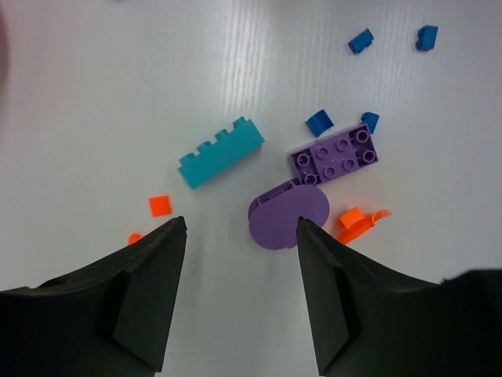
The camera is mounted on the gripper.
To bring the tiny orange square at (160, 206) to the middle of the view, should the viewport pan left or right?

left

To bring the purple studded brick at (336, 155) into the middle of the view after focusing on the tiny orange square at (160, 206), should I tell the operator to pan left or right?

right

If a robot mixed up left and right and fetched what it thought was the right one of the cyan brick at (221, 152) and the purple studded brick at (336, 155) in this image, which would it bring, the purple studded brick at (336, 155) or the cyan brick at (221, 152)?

the cyan brick

